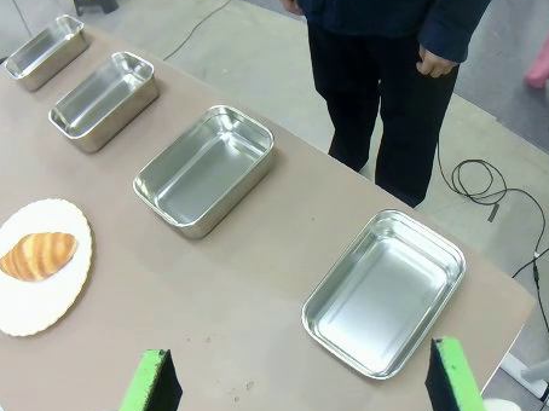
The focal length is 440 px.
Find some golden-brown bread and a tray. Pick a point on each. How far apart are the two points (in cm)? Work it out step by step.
Golden-brown bread: at (40, 255), depth ≈ 56.3 cm
Tray: at (374, 307), depth ≈ 52.4 cm
Difference in the image plane ≈ 46.8 cm
Depth difference = 56.3 − 52.4 = 3.9 cm
Total distance = √(difference in the image plane² + depth difference²) = √(46.8² + 3.9²) = 47.0 cm
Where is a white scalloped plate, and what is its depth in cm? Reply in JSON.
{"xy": [21, 307], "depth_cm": 56.1}
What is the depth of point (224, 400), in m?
0.50
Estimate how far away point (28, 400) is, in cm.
51.6
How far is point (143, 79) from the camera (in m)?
0.69
